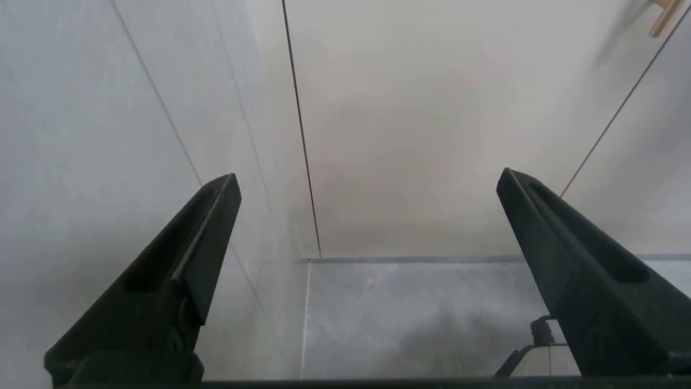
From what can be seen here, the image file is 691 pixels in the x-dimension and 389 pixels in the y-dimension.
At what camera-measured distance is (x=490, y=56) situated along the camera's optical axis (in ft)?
1.153

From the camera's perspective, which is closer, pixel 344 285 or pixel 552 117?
pixel 552 117

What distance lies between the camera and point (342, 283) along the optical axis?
2.421 ft

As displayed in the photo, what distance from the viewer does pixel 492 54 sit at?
349mm

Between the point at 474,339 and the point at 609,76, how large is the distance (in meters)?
0.486

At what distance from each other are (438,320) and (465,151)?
0.370 meters

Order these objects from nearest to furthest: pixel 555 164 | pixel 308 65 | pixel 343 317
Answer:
pixel 308 65, pixel 555 164, pixel 343 317

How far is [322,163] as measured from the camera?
467 millimetres

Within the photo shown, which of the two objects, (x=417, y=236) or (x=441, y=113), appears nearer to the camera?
(x=441, y=113)

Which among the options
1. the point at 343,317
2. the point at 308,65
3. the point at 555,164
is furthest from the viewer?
the point at 343,317

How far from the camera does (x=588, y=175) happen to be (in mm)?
516

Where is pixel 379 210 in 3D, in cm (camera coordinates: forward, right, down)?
(55.8, 5.4, 1.8)

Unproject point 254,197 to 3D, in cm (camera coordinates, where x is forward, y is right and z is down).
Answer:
(35.6, -9.2, -0.1)

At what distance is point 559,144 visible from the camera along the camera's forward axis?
459mm

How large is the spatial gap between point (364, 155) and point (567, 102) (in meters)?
0.244

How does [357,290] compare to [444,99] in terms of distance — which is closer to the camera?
[444,99]

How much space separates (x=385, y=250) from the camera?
65.9cm

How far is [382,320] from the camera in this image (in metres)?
0.685

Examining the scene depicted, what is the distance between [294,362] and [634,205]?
24.42 inches

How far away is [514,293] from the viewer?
0.710 m

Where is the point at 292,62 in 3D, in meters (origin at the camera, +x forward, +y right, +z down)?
(0.350, -0.053, -0.135)

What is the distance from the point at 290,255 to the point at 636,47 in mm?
488

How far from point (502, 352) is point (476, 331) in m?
0.056
